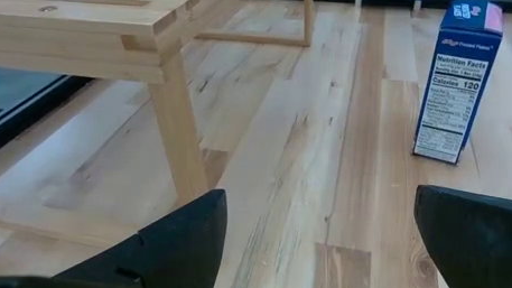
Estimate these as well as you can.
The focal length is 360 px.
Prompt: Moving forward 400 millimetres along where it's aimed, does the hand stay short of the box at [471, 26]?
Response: nope

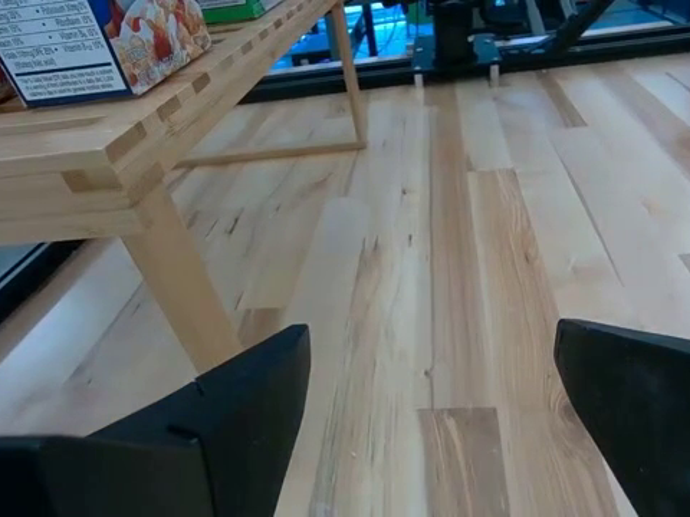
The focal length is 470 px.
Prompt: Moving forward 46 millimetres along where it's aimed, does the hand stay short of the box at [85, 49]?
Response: yep

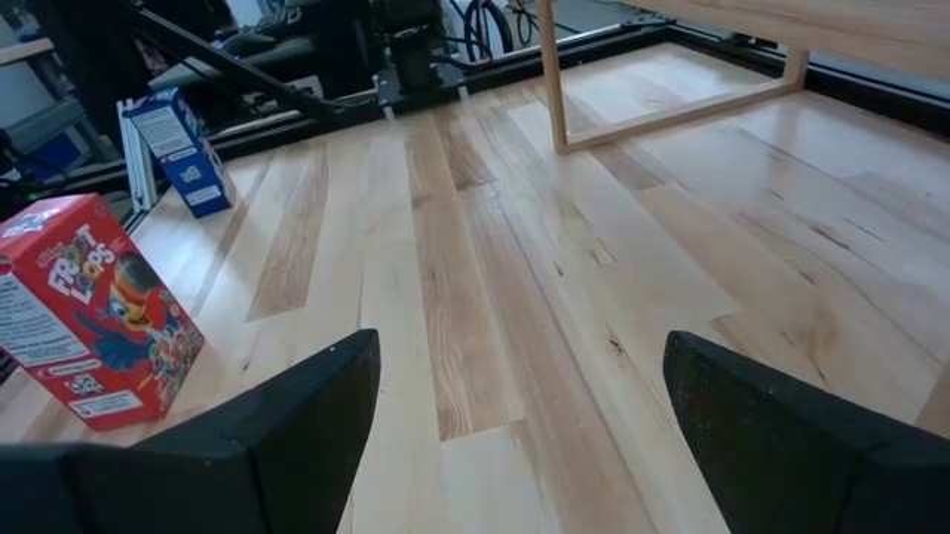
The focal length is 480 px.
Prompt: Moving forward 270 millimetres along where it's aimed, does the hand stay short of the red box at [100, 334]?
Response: nope

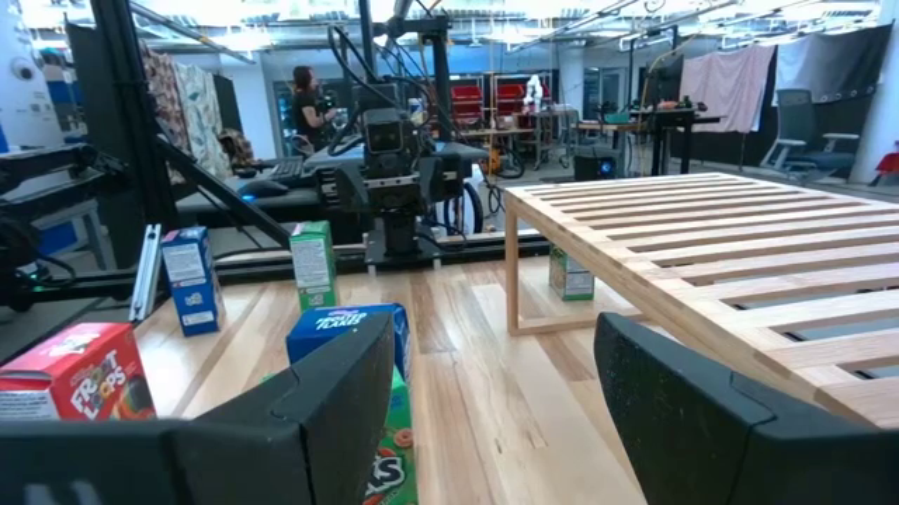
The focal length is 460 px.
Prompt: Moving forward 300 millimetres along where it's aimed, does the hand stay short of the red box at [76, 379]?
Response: nope

